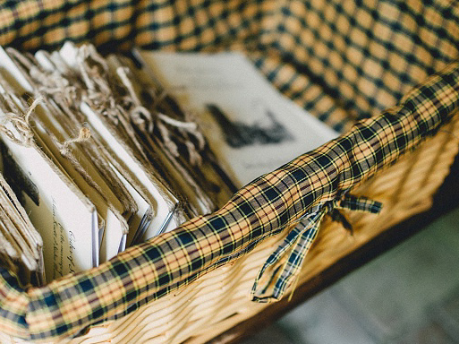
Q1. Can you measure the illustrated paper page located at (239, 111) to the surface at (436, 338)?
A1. 21.8 cm.

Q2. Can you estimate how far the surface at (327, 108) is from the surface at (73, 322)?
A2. 27.6 cm.

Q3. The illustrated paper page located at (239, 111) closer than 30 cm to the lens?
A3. No.

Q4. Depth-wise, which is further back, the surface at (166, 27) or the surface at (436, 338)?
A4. The surface at (436, 338).

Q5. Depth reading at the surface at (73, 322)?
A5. 33.3 cm.

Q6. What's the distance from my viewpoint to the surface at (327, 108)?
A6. 56.1 cm.

